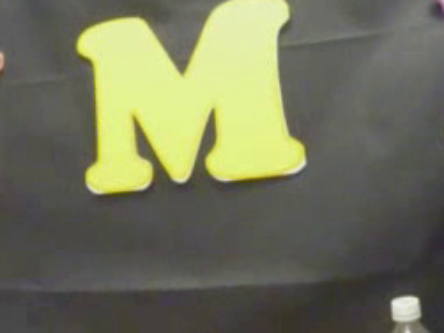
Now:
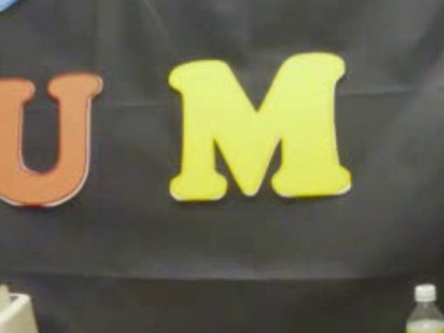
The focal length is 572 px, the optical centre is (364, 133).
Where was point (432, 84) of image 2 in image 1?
[402, 24]
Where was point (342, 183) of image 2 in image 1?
[294, 159]
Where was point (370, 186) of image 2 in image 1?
[331, 161]
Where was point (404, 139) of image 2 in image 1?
[370, 96]
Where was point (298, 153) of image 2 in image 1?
[236, 124]
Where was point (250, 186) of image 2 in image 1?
[180, 171]
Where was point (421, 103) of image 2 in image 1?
[390, 49]
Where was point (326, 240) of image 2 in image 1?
[280, 233]
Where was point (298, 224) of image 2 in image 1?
[243, 214]
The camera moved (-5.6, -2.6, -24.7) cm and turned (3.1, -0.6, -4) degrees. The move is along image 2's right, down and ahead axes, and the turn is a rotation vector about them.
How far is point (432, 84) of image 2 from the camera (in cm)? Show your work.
Same point in image 1: (402, 24)
Lens distortion: too large to triangulate
Depth by eye ≈ 107.9 cm
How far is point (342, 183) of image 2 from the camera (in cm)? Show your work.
Same point in image 1: (294, 159)
Lens distortion: too large to triangulate
Depth by eye ≈ 107.3 cm
